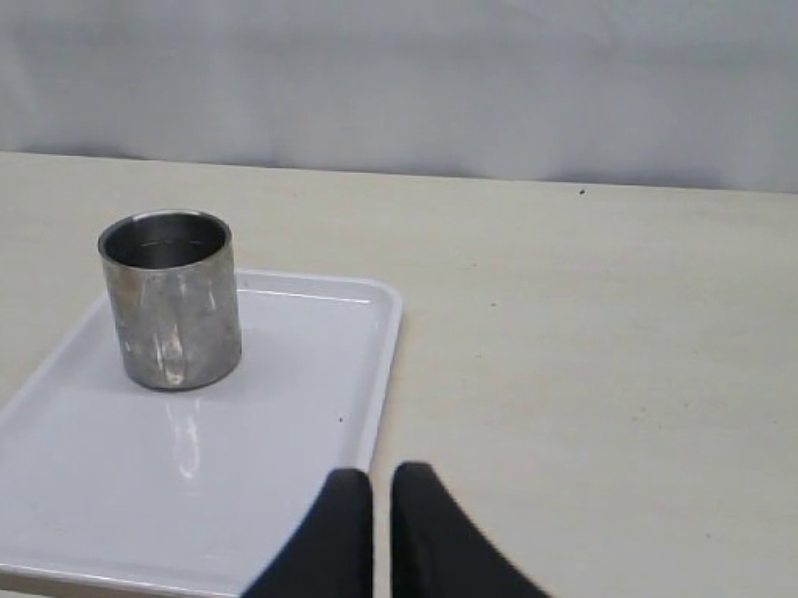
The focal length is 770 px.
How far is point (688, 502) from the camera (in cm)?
36.8
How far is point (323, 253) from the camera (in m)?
0.57
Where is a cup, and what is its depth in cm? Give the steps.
Position in the image: (176, 357)
Edges: (162, 211), (179, 389)
Size in pixels = sqrt((179 - 162)^2 + (389 - 211)^2) = 179 px
Physical size: about 10.5 cm
Depth = focal length * physical size / size in pixels = 770 * 10.5 / 179 = 45.2 cm
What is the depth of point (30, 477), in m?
0.38
